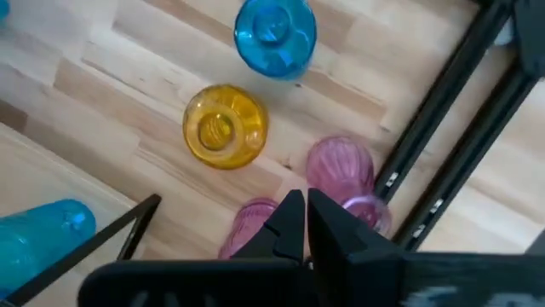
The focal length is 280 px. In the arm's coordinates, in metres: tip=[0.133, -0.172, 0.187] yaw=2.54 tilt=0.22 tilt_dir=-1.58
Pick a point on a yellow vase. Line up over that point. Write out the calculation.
Yellow vase: pixel (226, 120)
Where the gripper would land: (310, 139)
Gap right in the image ≈ -0.064 m
Gap up in the image ≈ 0.025 m
Image right, in the arm's axes = (cos(yaw), sin(yaw)) = (cos(2.54), sin(2.54)) = (-0.824, 0.566)
Image up, in the arm's axes = (-sin(yaw), cos(yaw)) = (-0.566, -0.824)
Move = gap right × image right + gap up × image up = -0.064 × (-0.824, 0.566) + 0.025 × (-0.566, -0.824) = (0.039, -0.057) m
Goal = tip + move = (0.133, -0.172) + (0.039, -0.057) = (0.172, -0.229) m
Length of the move = √(0.039² + (-0.057)²) = 0.069 m
Lined up before moving (within 0.02 m)? 0.069 ≥ 0.02, so no
